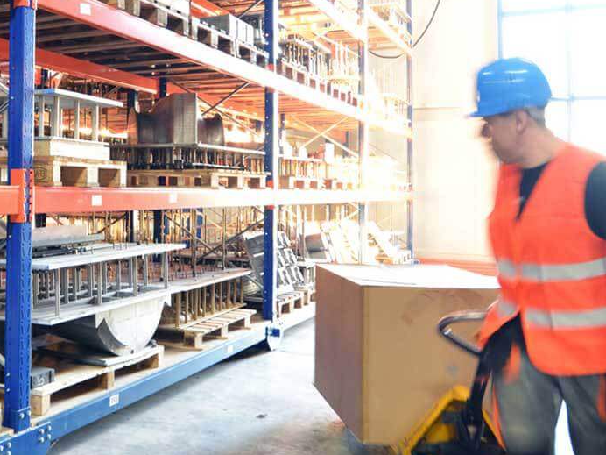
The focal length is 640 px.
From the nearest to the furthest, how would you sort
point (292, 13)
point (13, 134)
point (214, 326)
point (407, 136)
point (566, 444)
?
1. point (13, 134)
2. point (566, 444)
3. point (214, 326)
4. point (292, 13)
5. point (407, 136)

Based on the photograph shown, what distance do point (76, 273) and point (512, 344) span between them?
4054 millimetres

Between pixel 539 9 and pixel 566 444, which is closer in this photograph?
pixel 566 444

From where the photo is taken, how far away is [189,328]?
6545 mm

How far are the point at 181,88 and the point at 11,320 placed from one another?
5.88 metres

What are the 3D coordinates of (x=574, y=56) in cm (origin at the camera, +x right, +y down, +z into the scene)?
(721, -453, 1702)

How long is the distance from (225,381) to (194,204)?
1862mm

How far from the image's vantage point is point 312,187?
374 inches

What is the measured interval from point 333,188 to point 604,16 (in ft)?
36.1

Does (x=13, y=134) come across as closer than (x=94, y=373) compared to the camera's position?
Yes

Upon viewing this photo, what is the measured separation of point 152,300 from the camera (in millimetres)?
5732

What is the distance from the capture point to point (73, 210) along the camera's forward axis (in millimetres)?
4682

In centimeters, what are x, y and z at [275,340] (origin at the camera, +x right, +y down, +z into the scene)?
(-34, 139, 784)

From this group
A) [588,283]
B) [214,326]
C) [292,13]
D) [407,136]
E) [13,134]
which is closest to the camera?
[588,283]

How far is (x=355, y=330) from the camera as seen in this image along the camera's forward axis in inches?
162

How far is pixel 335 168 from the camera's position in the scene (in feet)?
35.0

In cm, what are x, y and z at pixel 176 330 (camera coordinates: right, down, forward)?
(-134, 109, 671)

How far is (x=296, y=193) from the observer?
8.54 m

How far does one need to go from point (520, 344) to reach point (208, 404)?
3.94 metres

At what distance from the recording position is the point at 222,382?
6.54m

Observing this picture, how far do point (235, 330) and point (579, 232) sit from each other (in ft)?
18.3

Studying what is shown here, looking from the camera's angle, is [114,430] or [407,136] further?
[407,136]

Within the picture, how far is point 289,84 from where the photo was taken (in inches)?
327
